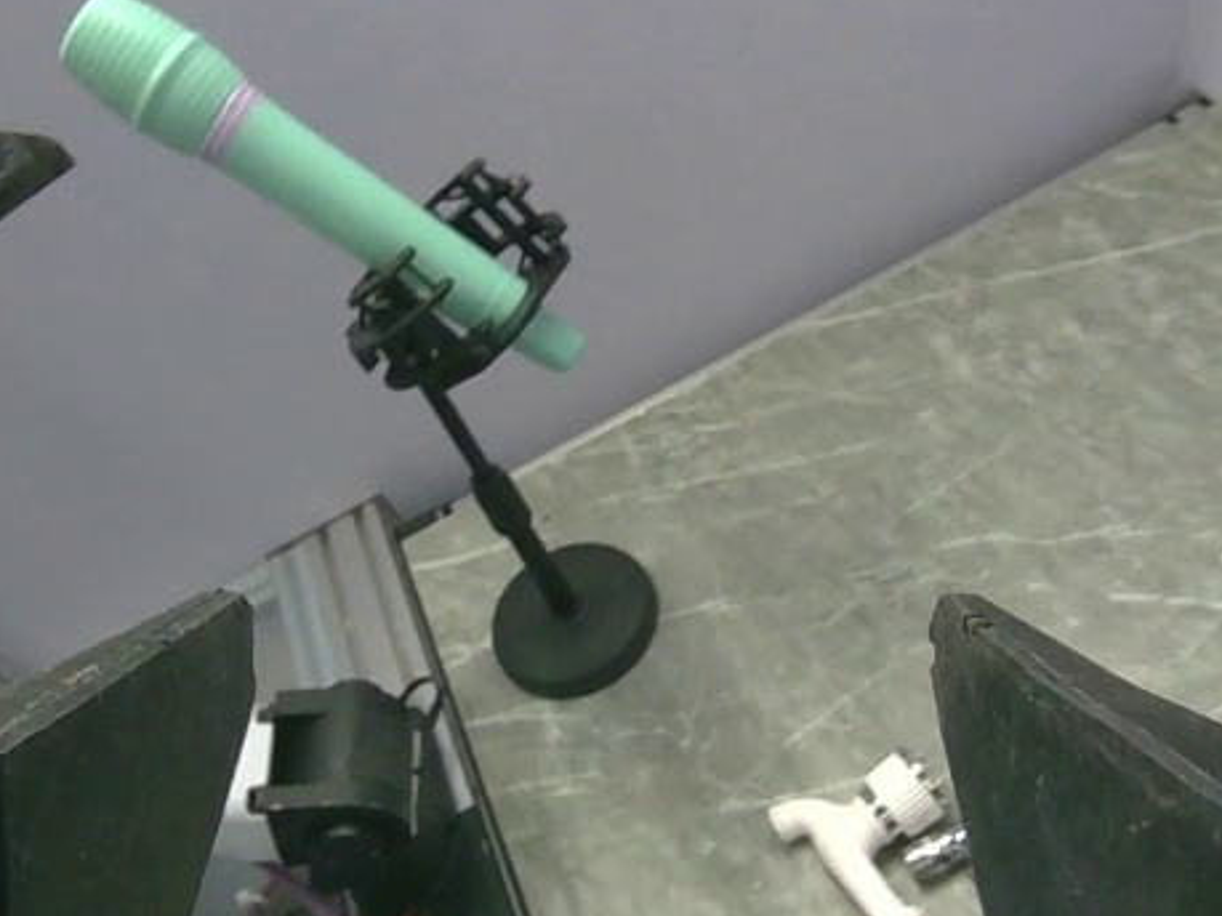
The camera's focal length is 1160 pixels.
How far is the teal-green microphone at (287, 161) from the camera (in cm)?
43.5
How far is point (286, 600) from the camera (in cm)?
83.5
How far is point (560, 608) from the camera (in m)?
0.724
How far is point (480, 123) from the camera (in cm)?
71.9
